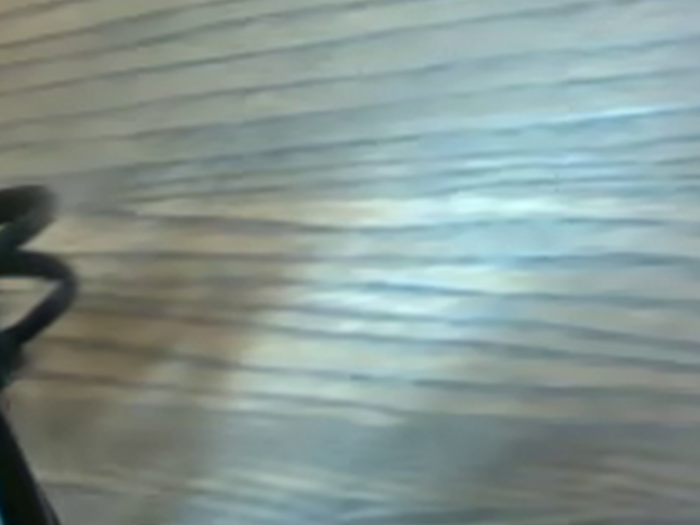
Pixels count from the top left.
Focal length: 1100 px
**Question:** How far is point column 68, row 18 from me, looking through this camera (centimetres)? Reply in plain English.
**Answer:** The estimated depth of point column 68, row 18 from the camera is 28.9 cm.

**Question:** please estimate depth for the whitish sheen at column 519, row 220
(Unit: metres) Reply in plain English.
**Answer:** Measured from the camera, the whitish sheen at column 519, row 220 is 0.271 m away.

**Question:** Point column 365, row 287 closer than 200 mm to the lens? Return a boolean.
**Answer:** False

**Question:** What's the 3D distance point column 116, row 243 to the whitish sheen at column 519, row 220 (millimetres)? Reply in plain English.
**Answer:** The actual distance between point column 116, row 243 and the whitish sheen at column 519, row 220 is close to 101 mm.

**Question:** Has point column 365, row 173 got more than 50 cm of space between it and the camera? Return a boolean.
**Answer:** False

